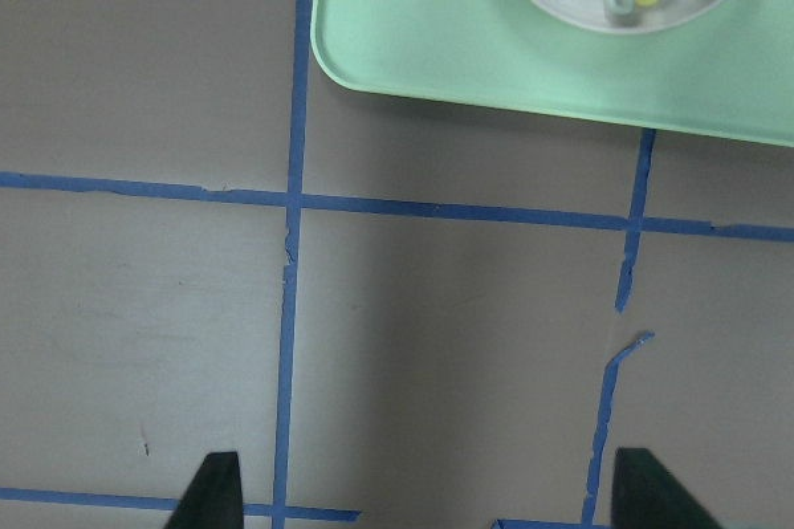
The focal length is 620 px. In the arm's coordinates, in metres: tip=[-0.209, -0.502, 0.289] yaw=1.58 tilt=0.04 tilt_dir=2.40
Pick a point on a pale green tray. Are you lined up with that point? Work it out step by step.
Pale green tray: pixel (709, 76)
Going straight down, the gripper lands at: (396, 298)
Error right in the image ≈ 0.207 m
Error up in the image ≈ 0.147 m
Image right, in the arm's axes = (cos(yaw), sin(yaw)) = (cos(1.58), sin(1.58)) = (-0.009, 1.000)
Image up, in the arm's axes = (-sin(yaw), cos(yaw)) = (-1.000, -0.009)
Move = error right * image right + error up * image up = 0.207 * (-0.009, 1.000) + 0.147 * (-1.000, -0.009) = (-0.149, 0.206) m
Target = tip + move = (-0.209, -0.502) + (-0.149, 0.206) = (-0.358, -0.296) m
Length of the move = sqrt((-0.149)^2 + 0.206^2) = 0.254 m
Lined up (within 0.02 m)? 0.254 >= 0.02, so no
